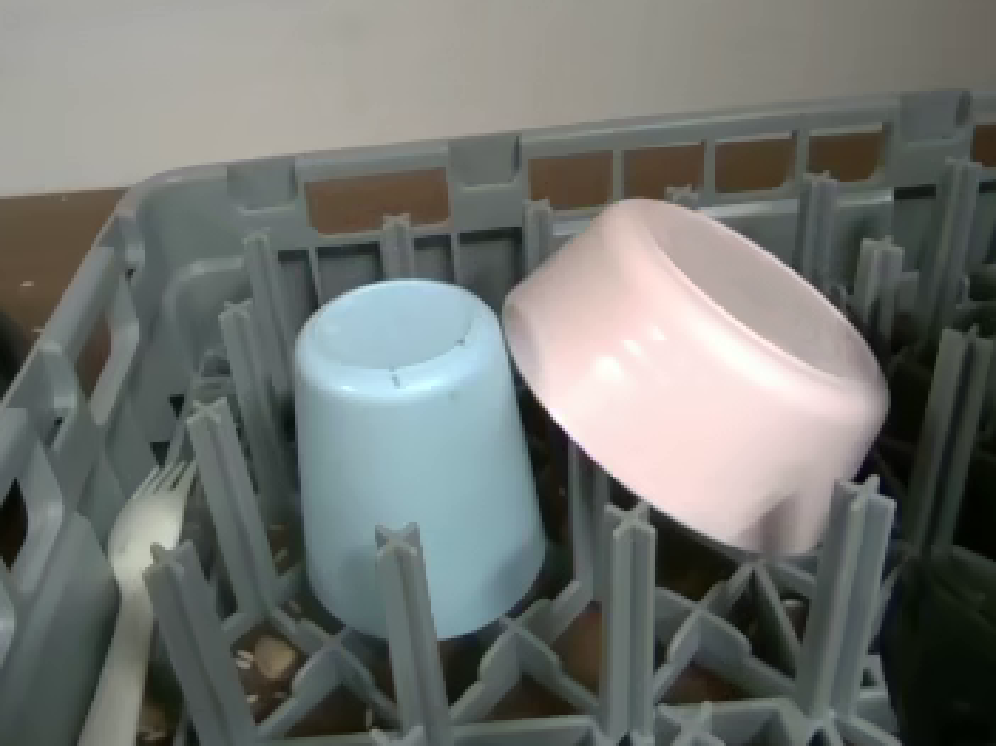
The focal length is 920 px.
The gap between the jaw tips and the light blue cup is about 5.8 inches.
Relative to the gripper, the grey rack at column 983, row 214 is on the right.
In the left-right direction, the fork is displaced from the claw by 3.7 inches to the left.
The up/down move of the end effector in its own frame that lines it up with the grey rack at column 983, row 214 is 3.2 inches down.
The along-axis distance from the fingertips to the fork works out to 7.1 inches.
